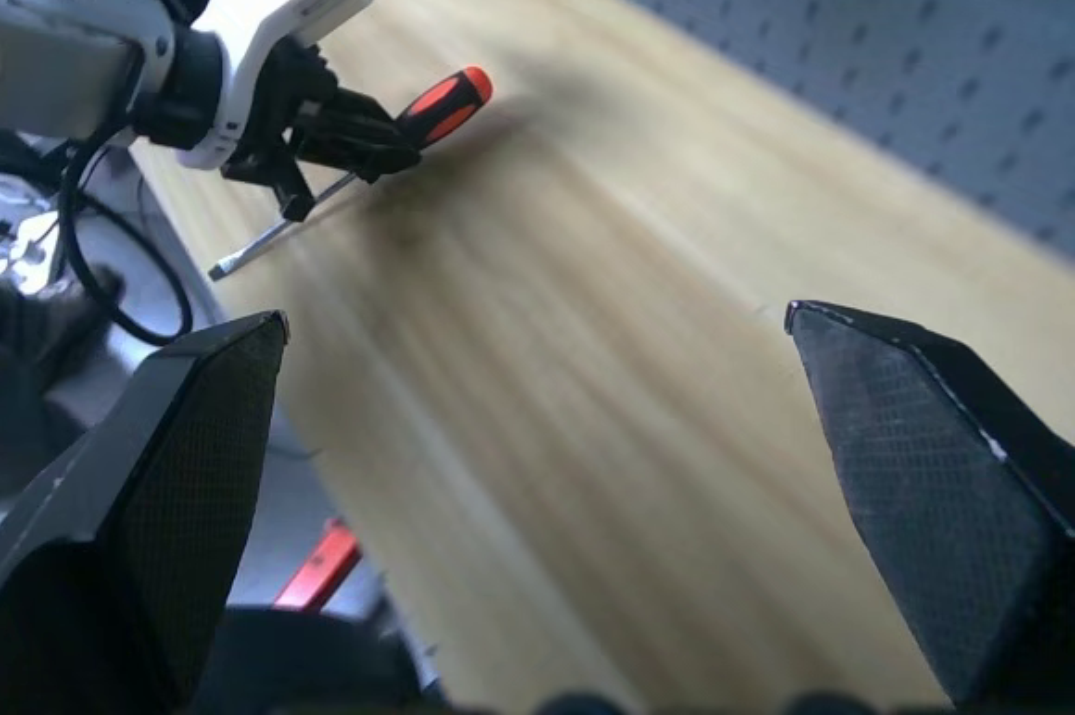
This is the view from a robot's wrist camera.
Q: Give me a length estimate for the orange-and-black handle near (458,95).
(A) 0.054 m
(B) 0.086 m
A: A
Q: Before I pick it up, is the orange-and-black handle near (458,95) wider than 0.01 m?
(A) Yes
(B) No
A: A
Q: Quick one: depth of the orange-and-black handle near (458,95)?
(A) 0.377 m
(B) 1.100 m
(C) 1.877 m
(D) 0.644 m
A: A
